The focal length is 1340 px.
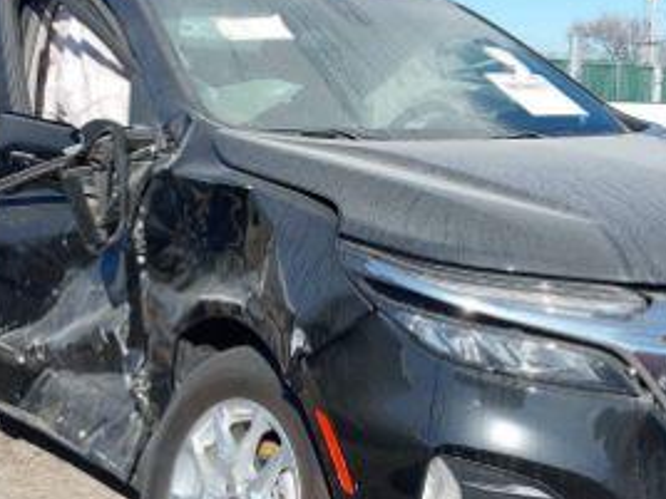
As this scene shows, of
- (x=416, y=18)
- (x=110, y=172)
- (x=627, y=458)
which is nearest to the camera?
(x=627, y=458)

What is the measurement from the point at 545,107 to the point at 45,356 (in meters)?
1.66

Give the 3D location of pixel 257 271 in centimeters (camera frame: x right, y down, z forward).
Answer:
(-17, 5, 296)

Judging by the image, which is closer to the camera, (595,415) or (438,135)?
(595,415)

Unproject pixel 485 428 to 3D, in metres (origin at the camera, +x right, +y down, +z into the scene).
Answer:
(0.29, 0.33, 2.49)

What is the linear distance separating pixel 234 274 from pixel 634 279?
0.93m

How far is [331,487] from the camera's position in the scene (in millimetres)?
2701

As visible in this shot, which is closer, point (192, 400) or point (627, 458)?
point (627, 458)

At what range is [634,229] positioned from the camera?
2701 millimetres

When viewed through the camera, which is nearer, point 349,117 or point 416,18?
point 349,117

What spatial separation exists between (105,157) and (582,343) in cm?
150

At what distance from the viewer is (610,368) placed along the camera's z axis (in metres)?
2.52

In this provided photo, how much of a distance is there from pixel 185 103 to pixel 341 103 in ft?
1.55

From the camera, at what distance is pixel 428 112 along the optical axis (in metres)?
3.79

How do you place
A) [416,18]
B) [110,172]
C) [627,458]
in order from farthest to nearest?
[416,18] → [110,172] → [627,458]

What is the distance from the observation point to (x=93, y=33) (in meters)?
3.97

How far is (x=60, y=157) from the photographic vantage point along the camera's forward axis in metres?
3.62

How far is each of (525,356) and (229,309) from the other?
774 millimetres

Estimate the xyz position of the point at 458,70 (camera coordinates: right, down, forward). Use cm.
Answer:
(38, -54, 409)

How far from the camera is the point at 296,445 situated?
2.82m

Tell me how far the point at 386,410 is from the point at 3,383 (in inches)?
73.9

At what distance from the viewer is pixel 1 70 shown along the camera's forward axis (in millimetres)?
4274

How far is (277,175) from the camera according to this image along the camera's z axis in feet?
9.94
